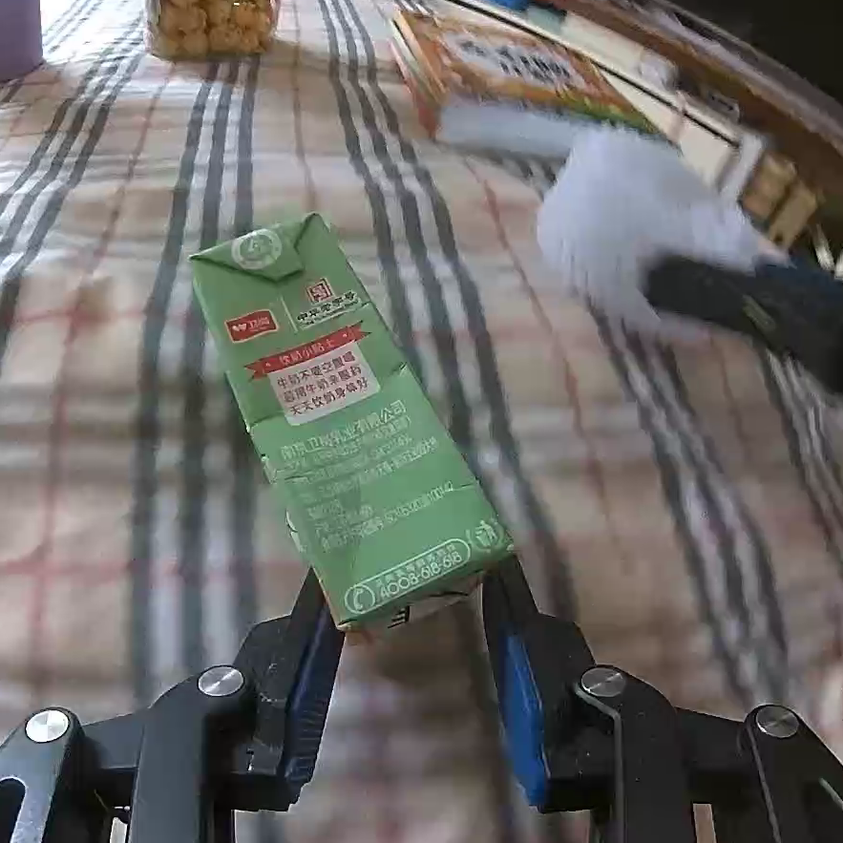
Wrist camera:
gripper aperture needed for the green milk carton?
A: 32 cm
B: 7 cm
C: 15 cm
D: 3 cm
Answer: D: 3 cm
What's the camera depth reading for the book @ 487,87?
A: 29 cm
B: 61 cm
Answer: A: 29 cm
